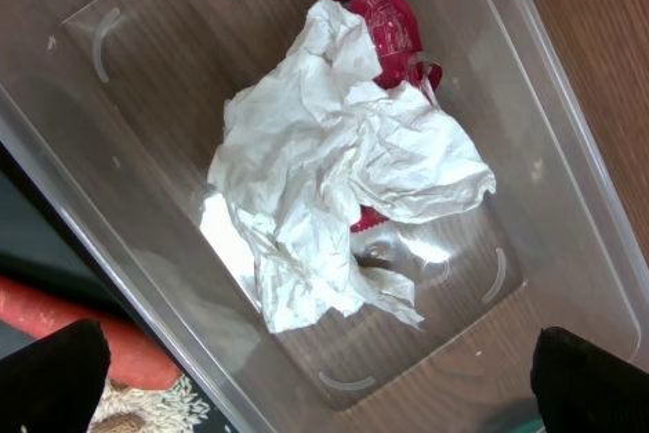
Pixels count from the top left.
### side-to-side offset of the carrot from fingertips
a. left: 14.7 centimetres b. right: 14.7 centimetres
a

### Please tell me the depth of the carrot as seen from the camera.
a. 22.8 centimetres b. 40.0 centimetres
a

